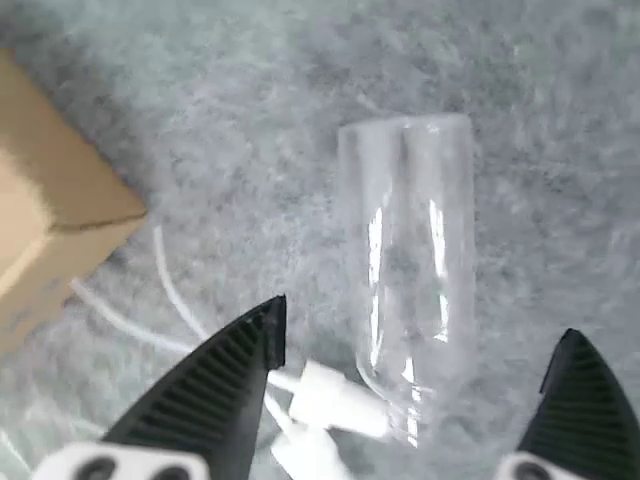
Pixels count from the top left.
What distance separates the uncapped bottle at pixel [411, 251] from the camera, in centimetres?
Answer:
17.6 cm
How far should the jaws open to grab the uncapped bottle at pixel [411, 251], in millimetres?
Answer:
49 mm
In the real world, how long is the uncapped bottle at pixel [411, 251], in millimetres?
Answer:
132 mm
